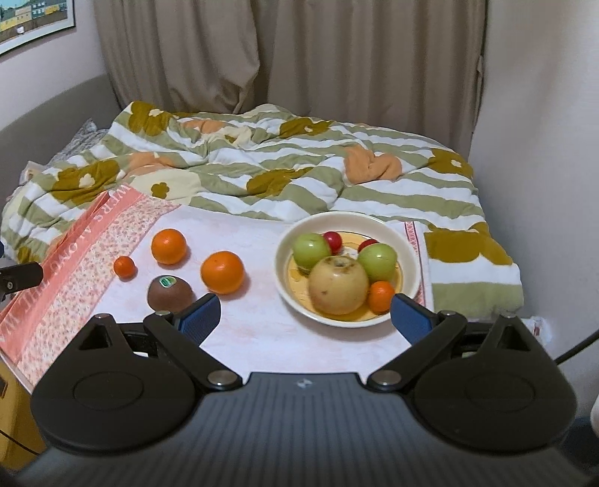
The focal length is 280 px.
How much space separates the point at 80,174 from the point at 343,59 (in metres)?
1.322

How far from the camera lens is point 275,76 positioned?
1.295 meters

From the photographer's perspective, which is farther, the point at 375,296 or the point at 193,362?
the point at 375,296

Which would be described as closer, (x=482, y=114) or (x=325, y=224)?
(x=325, y=224)

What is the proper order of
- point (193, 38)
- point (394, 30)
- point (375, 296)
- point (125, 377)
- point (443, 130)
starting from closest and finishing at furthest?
point (125, 377)
point (375, 296)
point (394, 30)
point (193, 38)
point (443, 130)

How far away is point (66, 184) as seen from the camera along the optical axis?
81.9cm

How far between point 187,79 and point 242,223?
1.247m

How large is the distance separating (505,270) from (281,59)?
131.7cm

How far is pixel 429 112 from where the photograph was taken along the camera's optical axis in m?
1.287

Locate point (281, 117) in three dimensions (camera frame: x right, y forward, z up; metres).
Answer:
(-0.102, 1.265, 0.540)

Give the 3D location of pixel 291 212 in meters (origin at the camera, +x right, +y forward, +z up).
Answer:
(-0.029, 0.725, 0.047)

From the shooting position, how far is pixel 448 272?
521 millimetres

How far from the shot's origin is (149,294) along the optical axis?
1.051ft

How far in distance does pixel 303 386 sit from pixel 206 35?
1.534 meters

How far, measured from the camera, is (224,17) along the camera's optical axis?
1019 mm

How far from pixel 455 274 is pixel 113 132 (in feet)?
4.652

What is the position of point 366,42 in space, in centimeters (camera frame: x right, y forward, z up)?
(30.0, 109.0, 88.9)

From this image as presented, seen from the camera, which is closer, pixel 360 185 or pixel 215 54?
pixel 360 185

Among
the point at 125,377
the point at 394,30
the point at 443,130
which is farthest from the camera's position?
the point at 443,130

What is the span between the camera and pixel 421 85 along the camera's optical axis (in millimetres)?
1201

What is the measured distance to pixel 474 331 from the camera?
0.078m

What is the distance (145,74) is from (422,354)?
1.845 metres

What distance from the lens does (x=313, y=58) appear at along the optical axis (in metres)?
1.229
